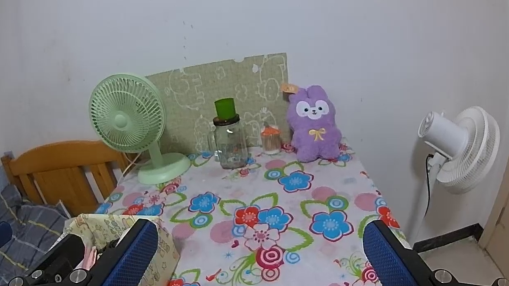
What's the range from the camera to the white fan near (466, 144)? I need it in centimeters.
58 centimeters
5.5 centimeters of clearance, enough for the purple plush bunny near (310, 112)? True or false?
false
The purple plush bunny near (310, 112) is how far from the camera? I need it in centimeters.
68 centimeters
